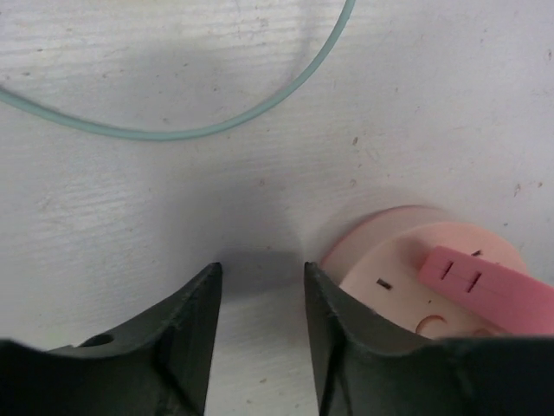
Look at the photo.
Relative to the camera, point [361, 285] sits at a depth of 14 centimeters.
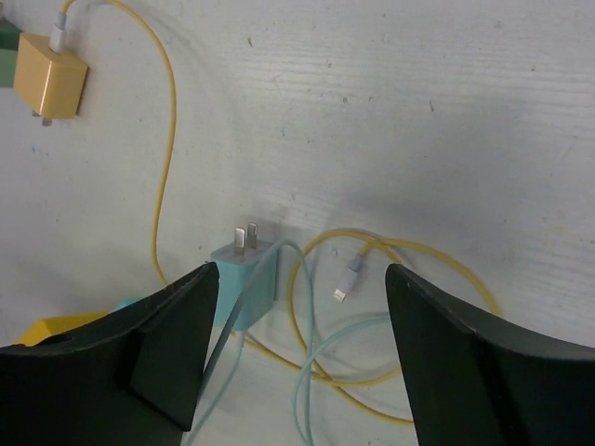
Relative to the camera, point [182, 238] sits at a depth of 26 centimeters.
